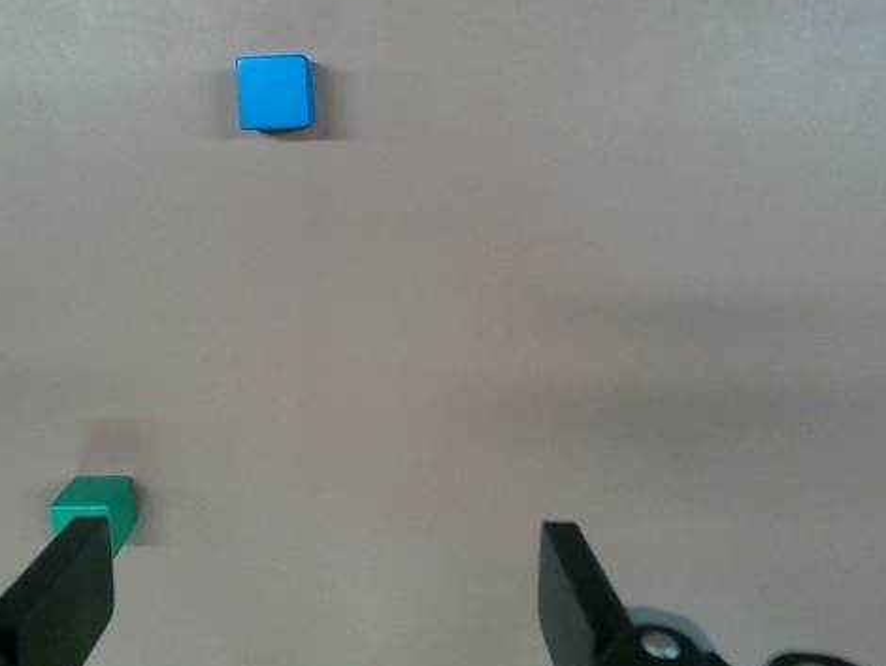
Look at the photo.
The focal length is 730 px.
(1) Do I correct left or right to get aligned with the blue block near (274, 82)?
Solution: left
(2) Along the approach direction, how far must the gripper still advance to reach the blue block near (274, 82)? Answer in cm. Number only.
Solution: 36.3
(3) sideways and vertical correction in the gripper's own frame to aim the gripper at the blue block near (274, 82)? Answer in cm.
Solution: 6.0 to the left and 15.2 up
